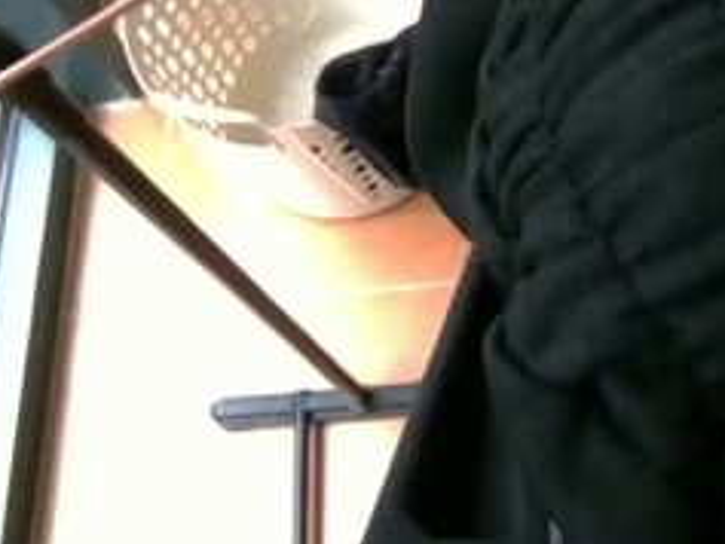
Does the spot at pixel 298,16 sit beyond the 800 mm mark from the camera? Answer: yes
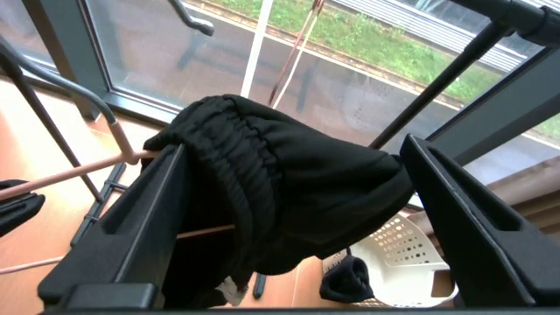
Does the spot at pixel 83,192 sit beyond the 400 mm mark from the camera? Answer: yes
